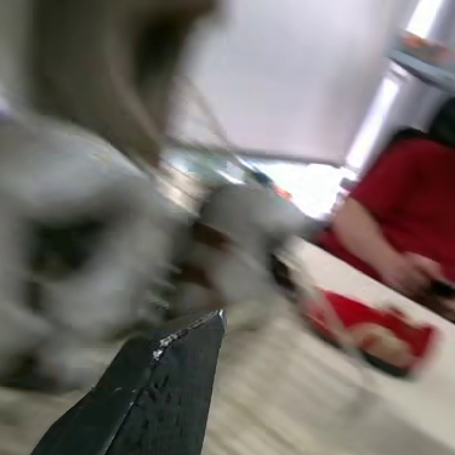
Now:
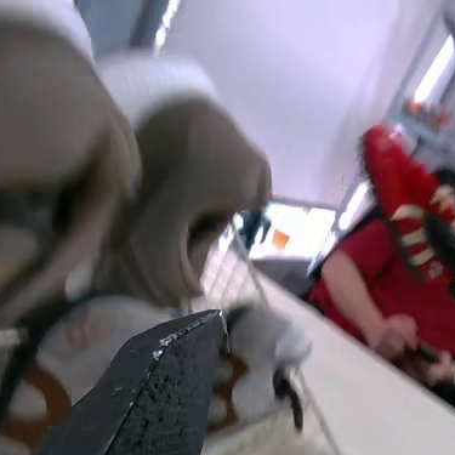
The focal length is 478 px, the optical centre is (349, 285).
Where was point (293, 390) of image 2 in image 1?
[288, 270]
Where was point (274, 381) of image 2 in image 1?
[264, 256]
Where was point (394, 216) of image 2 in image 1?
moved
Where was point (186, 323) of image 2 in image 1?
on the gripper
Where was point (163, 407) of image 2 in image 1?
on the gripper
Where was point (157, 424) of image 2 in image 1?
on the gripper
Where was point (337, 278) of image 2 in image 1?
[346, 221]
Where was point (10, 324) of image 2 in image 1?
out of view
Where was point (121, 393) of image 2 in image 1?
on the gripper
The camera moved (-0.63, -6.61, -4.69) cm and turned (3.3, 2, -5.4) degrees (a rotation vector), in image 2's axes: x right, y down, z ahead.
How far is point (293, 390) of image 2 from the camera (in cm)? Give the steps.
Same point in image 1: (288, 270)
Lens distortion: small
With the camera's turn undone = (288, 270) rotated by (-3.3, -2, 5.4) degrees = (271, 291)
Disparity in y = 291 - 390 = -99 px
Pixels from centre = 291 - 285 = 6 px
Depth = (focal length * move down - pixels from centre * move ahead) / disparity = (478 * (-6.61) - 6 * (-4.69)) / (-99) = (-3159.58 - (-28.14)) / (-99) = -3131.44 / (-99) = 31.6 cm
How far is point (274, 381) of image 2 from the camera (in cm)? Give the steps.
Same point in image 1: (264, 256)
Lens distortion: small
With the camera's turn undone = (264, 256) rotated by (-3.3, -2, 5.4) degrees = (249, 275)
Disparity in y = 275 - 381 = -106 px
Pixels from centre = 275 - 285 = -10 px
Depth = (focal length * move down - pixels from centre * move ahead) / disparity = (478 * (-6.61) - (-10) * (-4.69)) / (-106) = (-3159.58 - 46.9) / (-106) = -3206.48 / (-106) = 30.2 cm
